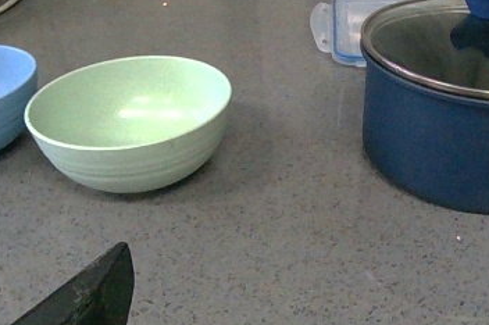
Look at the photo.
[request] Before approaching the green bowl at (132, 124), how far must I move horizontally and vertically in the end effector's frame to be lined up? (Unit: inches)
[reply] left: 5.5 and down: 5.3
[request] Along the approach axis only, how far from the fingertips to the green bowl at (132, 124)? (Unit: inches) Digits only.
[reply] 11.6
